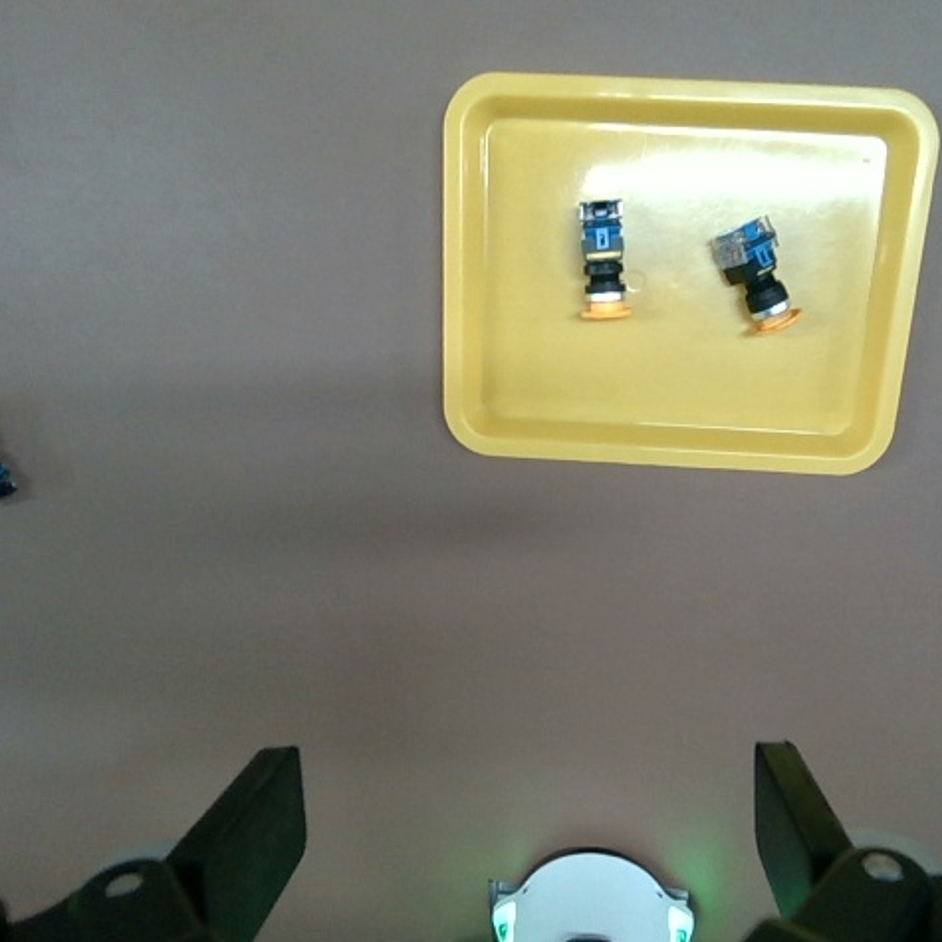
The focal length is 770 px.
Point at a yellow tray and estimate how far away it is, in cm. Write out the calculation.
Location: (669, 385)
Edges: (444, 262), (914, 284)
Size in pixels = √((914 − 444)² + (284 − 262)²) = 471 px
Physical size ≈ 33.0 cm
Depth = focal length × physical size / size in pixels = 770 × 33.0 / 471 = 53.9 cm
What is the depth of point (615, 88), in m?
0.509
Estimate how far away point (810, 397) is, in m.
0.583
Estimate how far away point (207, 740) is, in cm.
69.4
